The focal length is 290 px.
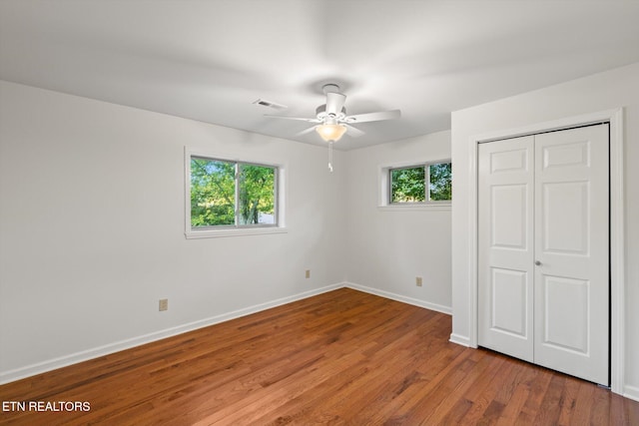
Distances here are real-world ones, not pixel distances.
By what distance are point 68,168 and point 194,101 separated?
4.01ft

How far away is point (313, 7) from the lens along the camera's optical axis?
1475 millimetres

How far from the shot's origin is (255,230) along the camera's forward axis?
380 centimetres

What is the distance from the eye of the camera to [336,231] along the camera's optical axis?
485 centimetres

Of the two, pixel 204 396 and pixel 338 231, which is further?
pixel 338 231

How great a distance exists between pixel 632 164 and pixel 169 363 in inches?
154

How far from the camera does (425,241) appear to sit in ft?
12.9

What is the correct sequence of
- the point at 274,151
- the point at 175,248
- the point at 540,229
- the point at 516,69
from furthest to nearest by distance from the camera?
the point at 274,151, the point at 175,248, the point at 540,229, the point at 516,69

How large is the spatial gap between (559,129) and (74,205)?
4.15 m

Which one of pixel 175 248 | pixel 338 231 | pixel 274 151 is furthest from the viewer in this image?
pixel 338 231

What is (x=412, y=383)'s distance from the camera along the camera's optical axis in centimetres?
224

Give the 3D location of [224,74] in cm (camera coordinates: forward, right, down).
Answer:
(217, -71, -103)

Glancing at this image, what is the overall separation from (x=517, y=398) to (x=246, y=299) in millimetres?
2862

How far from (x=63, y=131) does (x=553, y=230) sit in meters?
4.23

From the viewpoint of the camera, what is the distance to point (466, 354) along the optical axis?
2.69 meters

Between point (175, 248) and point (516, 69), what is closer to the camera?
point (516, 69)

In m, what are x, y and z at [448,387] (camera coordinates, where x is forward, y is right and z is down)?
(2.19, 0.97, 1.31)

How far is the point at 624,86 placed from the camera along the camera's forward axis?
207cm

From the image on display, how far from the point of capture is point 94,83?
7.61 ft

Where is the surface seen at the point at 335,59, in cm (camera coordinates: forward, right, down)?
(194, 11, -103)

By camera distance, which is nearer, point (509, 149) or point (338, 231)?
point (509, 149)

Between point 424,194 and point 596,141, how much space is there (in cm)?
198

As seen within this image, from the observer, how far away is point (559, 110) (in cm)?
234
